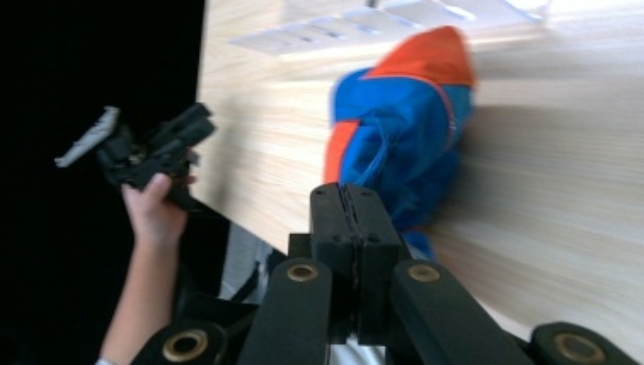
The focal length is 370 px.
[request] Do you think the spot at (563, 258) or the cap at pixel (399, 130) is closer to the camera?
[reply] The cap at pixel (399, 130) sits closer.
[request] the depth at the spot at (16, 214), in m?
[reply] It's 1.035 metres away.
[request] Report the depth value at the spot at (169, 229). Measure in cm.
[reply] It's roughly 48.2 centimetres from the lens.
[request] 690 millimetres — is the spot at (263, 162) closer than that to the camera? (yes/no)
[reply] Yes
